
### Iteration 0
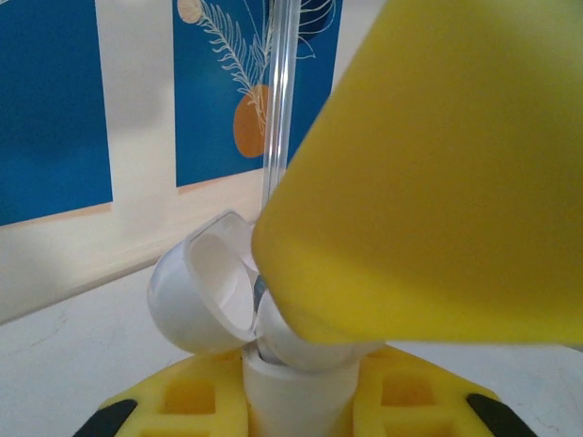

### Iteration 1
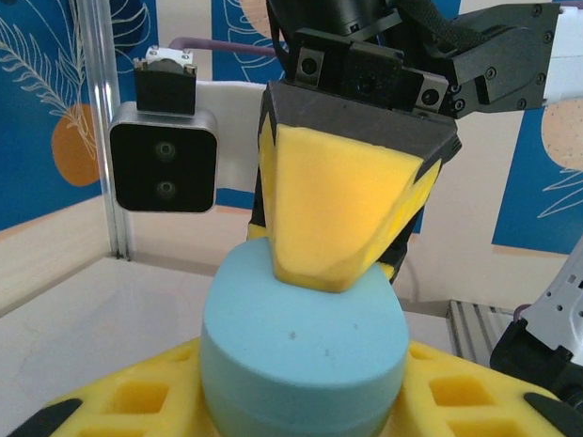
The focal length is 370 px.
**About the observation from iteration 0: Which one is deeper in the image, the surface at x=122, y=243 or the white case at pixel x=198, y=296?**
My answer is the surface at x=122, y=243.

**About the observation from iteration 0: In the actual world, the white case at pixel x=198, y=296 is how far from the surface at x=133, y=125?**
The distance is about 61.9 cm.

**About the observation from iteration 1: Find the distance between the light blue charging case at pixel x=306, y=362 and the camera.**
I'd estimate 6.2 cm.

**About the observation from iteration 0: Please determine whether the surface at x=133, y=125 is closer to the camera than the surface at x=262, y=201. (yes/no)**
yes

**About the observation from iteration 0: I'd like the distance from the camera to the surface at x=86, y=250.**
Approximately 59.7 cm.

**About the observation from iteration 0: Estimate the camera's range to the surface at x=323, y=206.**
Maybe 3.3 cm.

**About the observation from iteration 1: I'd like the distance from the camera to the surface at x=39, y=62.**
Its depth is about 63.0 cm.

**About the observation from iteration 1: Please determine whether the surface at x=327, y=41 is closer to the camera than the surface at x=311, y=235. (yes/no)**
no

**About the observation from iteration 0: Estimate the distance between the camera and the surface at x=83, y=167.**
It's 55.5 cm away.

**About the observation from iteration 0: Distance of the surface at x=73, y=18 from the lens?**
The camera is 48.8 cm from the surface at x=73, y=18.

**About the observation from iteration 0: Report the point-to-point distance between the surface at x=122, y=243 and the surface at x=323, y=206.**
I'd say 68.5 cm.

